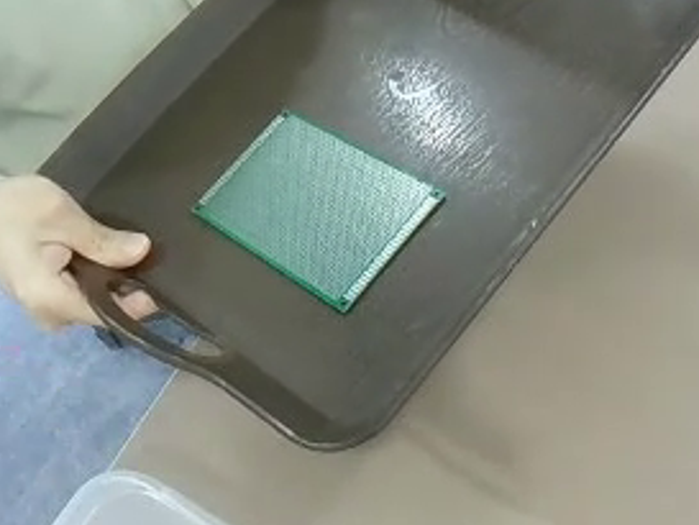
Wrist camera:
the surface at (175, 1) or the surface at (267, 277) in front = surface at (267, 277)
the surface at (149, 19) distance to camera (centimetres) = 62
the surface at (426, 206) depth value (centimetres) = 47
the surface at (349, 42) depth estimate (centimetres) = 54
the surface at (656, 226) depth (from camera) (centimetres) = 59
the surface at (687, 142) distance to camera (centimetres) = 61
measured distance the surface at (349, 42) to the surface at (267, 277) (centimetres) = 16
